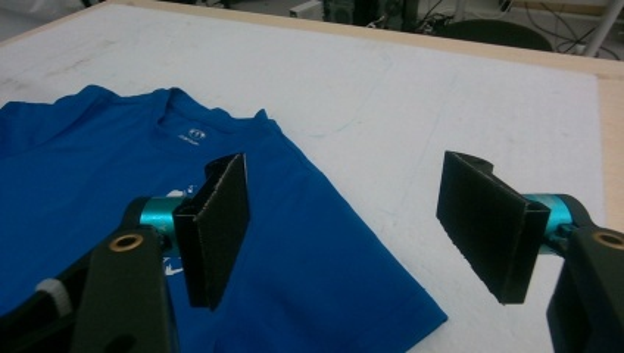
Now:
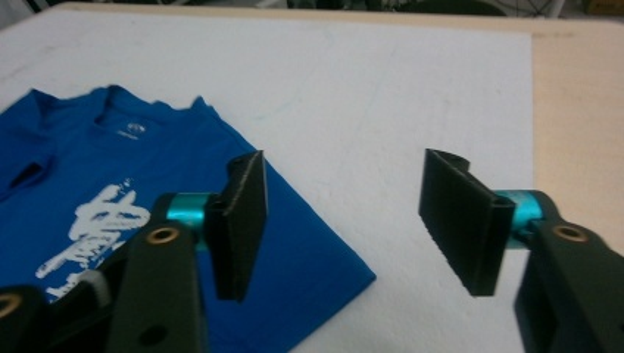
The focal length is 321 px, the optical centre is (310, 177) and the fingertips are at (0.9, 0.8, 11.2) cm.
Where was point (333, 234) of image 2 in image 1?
[402, 268]
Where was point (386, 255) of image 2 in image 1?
[454, 295]
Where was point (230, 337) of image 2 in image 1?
out of view
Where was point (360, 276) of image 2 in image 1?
[430, 316]
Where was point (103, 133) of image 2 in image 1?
[165, 135]
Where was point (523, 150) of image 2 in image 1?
[593, 199]
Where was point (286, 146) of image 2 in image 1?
[348, 169]
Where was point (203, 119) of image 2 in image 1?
[267, 133]
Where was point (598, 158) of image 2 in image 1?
out of view
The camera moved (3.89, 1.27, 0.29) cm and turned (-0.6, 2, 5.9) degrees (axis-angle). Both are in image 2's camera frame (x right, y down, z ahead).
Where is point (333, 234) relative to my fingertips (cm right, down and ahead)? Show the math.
Match in image 1: (402, 268)
Lens distortion: small
With the camera's turn undone = (402, 268) rotated by (0.6, -2, -5.9) degrees = (398, 254)
Disparity in x = 398 - 333 = 65 px
Pixels from centre = 398 - 310 = 88 px
Depth = (focal length * move right - pixels from centre * move ahead) / disparity = (321 * 3.89 - 88 * 0.29) / 65 = (1248.69 - 25.52) / 65 = 1223.17 / 65 = 18.8 cm
Right of the camera = (x - centre x) * depth / focal length = (333 - 310) * 18.8 / 321 = 1.3 cm
Down from the camera = (y - centre y) * depth / focal length = (234 - 177) * 18.8 / 321 = 3.3 cm
From the fingertips = (right, down, depth) - fingertips = (1.3, 3.3, 18.8) - (0.9, 0.8, 11.2) = (0.4, 2.5, 7.6) cm
Would closing now pinch that exact spot? no
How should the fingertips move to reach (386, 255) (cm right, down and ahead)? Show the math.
Match in image 1: (454, 295)
Lens distortion: small
With the camera's turn undone = (454, 295) rotated by (0.6, -2, -5.9) degrees = (451, 275)
Disparity in x = 451 - 386 = 65 px
Pixels from centre = 451 - 310 = 141 px
Depth = (focal length * move right - pixels from centre * move ahead) / disparity = (321 * 3.89 - 141 * 0.29) / 65 = (1248.69 - 40.89) / 65 = 1207.8 / 65 = 18.6 cm
Right of the camera = (x - centre x) * depth / focal length = (386 - 310) * 18.6 / 321 = 4.4 cm
Down from the camera = (y - centre y) * depth / focal length = (255 - 177) * 18.6 / 321 = 4.5 cm
From the fingertips = (right, down, depth) - fingertips = (4.4, 4.5, 18.6) - (0.9, 0.8, 11.2) = (3.5, 3.7, 7.4) cm
Would closing now pinch that exact spot? no
